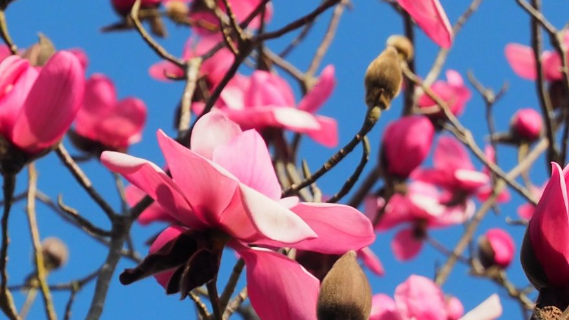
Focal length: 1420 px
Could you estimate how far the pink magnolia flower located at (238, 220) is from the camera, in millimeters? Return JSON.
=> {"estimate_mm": 851}
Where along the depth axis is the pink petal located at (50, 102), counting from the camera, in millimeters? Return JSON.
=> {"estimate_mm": 959}
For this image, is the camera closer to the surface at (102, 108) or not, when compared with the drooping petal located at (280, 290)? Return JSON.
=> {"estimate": false}
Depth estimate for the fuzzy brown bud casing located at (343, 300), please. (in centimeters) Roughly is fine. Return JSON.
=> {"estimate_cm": 82}
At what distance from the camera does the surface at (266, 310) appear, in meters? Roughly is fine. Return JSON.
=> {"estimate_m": 0.89}
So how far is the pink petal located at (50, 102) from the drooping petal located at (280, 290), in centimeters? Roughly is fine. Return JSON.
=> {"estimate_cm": 21}
